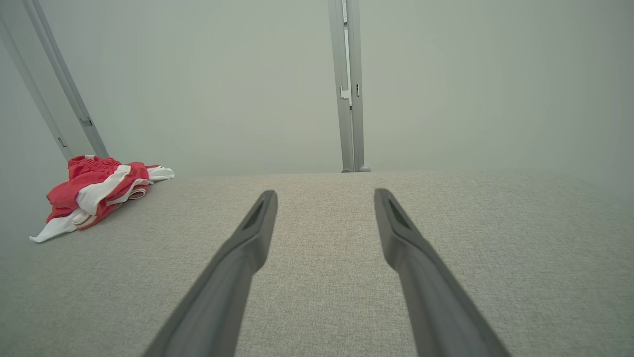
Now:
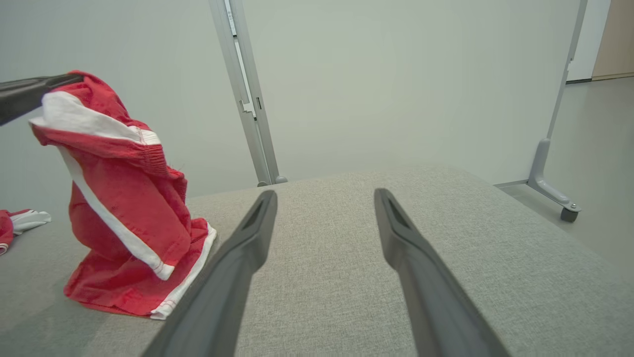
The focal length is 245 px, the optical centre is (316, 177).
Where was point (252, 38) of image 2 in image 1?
[361, 27]
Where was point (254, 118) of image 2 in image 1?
[350, 106]
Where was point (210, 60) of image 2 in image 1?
[318, 46]
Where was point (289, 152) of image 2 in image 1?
[379, 143]
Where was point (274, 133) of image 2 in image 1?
[367, 122]
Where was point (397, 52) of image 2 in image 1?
[522, 44]
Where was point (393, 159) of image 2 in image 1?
[494, 165]
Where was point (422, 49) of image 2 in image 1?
[553, 42]
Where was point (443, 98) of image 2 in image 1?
[570, 101]
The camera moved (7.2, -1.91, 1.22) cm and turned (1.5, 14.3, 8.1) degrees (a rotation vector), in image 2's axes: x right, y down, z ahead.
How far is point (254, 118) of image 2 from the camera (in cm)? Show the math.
Same point in image 1: (350, 106)
Lens distortion: small
Corrected for the turn = (350, 106) rotated by (-1.5, -14.3, -8.1) degrees = (279, 113)
Shift in x = 279 - 254 = 25 px
Pixels from centre = 279 - 316 = -37 px
Depth = (focal length × move right - pixels from centre × move ahead) / shift = (245 × 7.2 - (-37) × 1.22) / 25 = (1764 - (-45.14)) / 25 = 1809.14 / 25 = 72.4 cm
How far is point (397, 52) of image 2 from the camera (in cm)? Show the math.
Same point in image 1: (522, 44)
Lens distortion: too large to triangulate
Depth ≈ 69.6 cm
